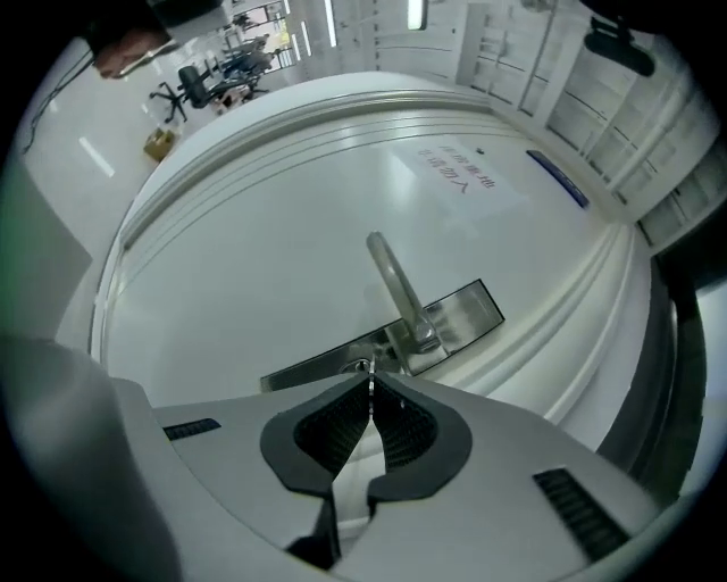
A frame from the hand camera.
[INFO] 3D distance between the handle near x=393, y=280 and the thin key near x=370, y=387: 10 centimeters
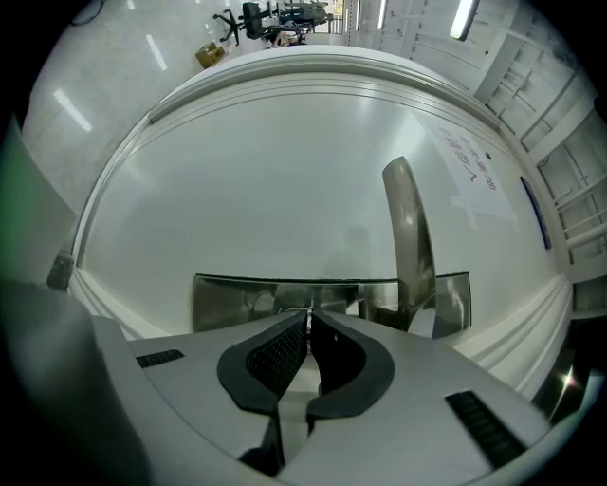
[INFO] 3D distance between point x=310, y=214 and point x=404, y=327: 13 centimeters
